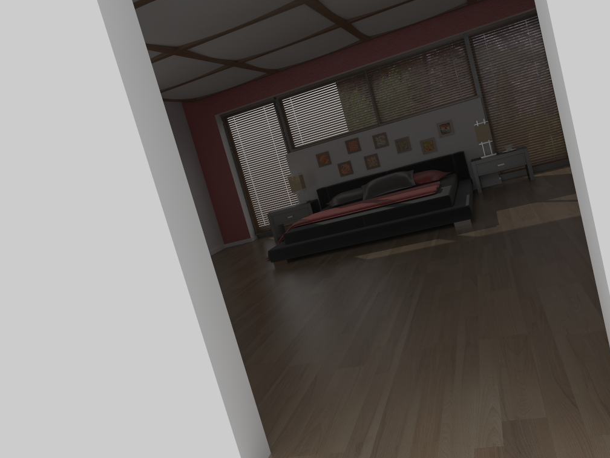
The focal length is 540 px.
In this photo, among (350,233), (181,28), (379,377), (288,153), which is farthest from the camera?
(288,153)

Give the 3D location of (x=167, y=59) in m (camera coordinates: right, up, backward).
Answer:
(-1.38, 1.72, -5.42)

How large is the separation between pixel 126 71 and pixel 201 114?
708 cm

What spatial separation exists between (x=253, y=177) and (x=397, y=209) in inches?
146

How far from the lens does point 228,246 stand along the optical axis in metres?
8.88

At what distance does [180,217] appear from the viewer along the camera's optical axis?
180 centimetres

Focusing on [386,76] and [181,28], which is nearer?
[181,28]

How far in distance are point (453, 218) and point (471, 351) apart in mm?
2971

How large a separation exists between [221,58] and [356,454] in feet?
16.6

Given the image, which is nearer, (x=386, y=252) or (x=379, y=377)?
(x=379, y=377)

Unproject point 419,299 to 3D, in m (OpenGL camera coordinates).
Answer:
(0.71, -0.44, -3.35)

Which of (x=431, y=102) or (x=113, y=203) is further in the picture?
(x=431, y=102)

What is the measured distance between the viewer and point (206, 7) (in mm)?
4059

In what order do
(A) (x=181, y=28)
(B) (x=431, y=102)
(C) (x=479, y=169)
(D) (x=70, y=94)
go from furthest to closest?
(B) (x=431, y=102), (C) (x=479, y=169), (A) (x=181, y=28), (D) (x=70, y=94)

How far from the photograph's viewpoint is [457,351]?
2.45 meters

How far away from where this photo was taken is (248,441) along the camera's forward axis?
1.89 meters

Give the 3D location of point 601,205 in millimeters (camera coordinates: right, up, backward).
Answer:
(742, 60, -1342)

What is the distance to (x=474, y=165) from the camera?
699 centimetres

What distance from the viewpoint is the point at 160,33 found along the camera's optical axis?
14.5ft

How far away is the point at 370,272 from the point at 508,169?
409 cm

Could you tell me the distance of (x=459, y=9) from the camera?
716cm

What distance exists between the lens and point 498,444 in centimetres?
169

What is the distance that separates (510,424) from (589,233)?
712 mm
